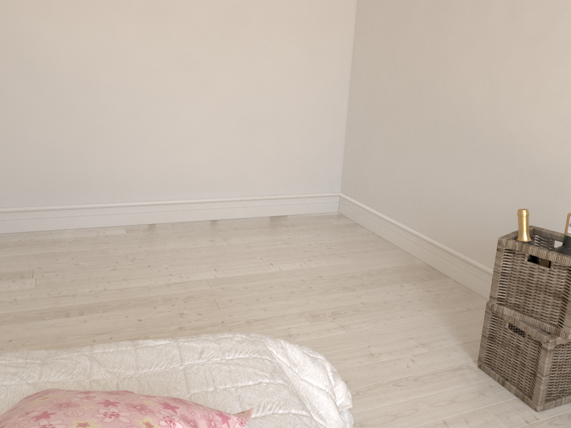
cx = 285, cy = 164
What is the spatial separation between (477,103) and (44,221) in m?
2.61

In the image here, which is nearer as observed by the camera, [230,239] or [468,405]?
[468,405]

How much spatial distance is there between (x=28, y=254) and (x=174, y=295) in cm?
96

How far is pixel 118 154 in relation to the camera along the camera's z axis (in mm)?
3139

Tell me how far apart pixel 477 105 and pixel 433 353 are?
4.14 feet

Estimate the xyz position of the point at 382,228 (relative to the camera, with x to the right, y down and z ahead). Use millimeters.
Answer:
(653, 428, 3304)

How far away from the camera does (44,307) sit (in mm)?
2119

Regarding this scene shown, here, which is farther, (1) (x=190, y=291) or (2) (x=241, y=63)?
(2) (x=241, y=63)

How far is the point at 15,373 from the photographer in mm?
856

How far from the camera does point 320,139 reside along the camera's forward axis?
369 centimetres

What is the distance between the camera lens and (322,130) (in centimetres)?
368

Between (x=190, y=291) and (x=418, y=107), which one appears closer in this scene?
(x=190, y=291)

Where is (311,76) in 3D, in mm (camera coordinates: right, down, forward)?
(191, -640, 3557)

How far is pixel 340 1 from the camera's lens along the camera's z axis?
353 cm

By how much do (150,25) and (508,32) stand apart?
2.05 m

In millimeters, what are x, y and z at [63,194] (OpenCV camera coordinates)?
(-1380, 185, 3057)

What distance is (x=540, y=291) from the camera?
165 centimetres

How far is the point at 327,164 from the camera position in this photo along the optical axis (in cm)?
375

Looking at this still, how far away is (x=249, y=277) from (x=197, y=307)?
0.41 metres

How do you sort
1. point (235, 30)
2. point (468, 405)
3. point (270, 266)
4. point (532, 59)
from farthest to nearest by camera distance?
point (235, 30) > point (270, 266) > point (532, 59) > point (468, 405)

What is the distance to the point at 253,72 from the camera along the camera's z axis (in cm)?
338

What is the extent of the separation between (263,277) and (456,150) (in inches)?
48.9

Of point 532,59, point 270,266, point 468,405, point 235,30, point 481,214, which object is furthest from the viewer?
point 235,30
